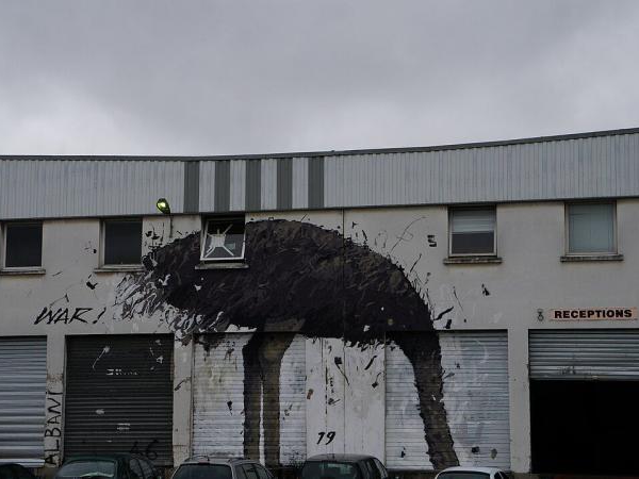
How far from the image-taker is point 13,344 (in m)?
24.7

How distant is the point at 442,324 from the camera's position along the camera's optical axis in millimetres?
22726

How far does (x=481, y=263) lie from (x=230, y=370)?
19.8 ft

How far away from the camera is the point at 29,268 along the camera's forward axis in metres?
24.8

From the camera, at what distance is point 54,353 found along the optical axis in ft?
79.6

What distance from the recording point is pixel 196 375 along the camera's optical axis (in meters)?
23.7

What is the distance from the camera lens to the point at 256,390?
23477 millimetres

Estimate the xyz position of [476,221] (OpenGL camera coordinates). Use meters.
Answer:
(3.43, 0.38, -23.18)

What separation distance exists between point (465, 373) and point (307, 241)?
14.9 ft

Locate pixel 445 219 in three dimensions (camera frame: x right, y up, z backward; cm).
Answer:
(274, 43, -2307)

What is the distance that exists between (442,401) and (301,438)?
10.3 feet

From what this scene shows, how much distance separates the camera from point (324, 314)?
2327 centimetres

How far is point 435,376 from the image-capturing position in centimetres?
2277

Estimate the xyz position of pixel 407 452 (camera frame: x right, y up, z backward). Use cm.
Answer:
(187, -455, -2260)

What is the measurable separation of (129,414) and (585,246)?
1076 centimetres

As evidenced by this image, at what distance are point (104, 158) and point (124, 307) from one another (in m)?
3.54

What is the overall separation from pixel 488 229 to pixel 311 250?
392 centimetres

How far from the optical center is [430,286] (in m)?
22.9
